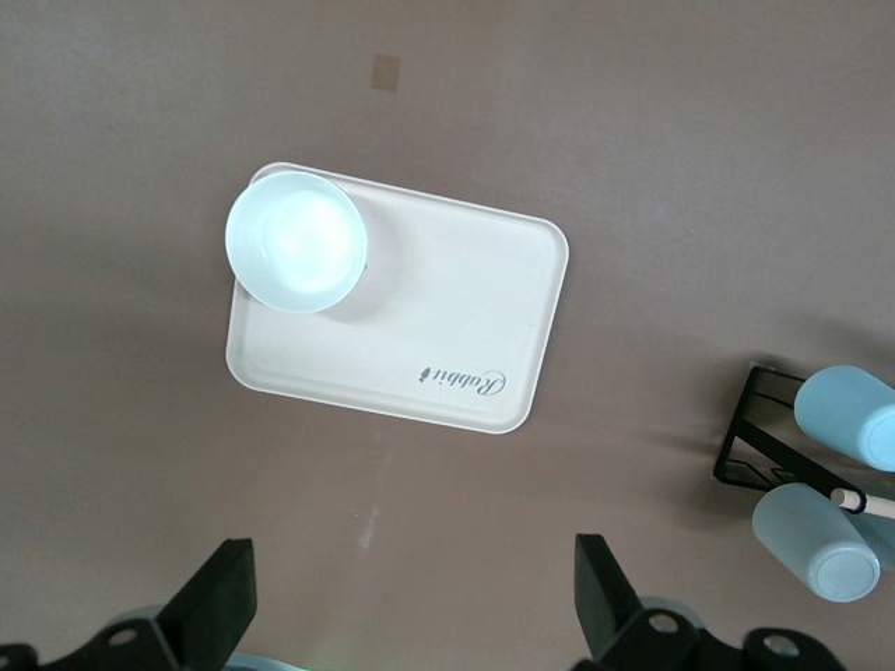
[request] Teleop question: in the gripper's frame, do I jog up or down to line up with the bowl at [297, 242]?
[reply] up
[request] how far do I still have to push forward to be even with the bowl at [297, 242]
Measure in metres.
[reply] 0.346 metres
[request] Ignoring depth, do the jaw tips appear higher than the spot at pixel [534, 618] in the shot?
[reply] yes
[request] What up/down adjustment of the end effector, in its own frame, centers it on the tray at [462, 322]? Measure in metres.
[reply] up: 0.048 metres
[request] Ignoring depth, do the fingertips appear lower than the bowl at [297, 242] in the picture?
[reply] yes
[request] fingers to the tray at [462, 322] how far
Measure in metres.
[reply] 0.384 metres
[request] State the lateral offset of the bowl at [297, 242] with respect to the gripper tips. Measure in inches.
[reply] left: 5.2 inches
